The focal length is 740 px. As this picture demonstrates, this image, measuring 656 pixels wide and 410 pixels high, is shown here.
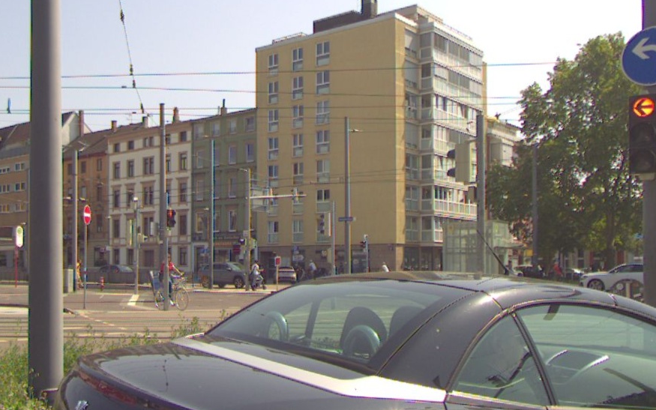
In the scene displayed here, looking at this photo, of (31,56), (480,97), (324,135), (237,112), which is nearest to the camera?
(31,56)

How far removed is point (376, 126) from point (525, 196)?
45.1 feet

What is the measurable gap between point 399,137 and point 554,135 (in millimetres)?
12697

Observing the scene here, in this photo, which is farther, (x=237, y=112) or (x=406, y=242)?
(x=237, y=112)

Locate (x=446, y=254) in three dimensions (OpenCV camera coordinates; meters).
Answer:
(7.77, 3.26, 51.81)

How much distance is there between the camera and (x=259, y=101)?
248 feet

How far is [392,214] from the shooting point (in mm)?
67114

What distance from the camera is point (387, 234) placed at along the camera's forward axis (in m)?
67.1

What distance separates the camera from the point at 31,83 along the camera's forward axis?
5.76 metres

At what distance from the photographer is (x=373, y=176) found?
223 feet

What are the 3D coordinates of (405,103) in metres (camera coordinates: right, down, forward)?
(6.79, -8.79, 70.39)

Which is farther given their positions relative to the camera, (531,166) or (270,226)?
(270,226)

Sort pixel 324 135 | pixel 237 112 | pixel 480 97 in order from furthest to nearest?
1. pixel 480 97
2. pixel 237 112
3. pixel 324 135

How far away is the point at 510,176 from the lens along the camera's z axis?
66.6 metres

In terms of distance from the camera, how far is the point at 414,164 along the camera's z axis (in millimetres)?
71120

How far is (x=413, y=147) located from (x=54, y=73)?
2603 inches

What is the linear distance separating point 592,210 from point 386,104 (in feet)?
61.8

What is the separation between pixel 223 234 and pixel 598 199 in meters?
34.9

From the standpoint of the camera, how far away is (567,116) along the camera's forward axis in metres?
67.3

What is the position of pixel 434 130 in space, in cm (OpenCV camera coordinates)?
(951, -660, 7166)

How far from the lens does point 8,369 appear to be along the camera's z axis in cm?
685

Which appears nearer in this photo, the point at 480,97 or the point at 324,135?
the point at 324,135

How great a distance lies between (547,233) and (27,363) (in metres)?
59.6
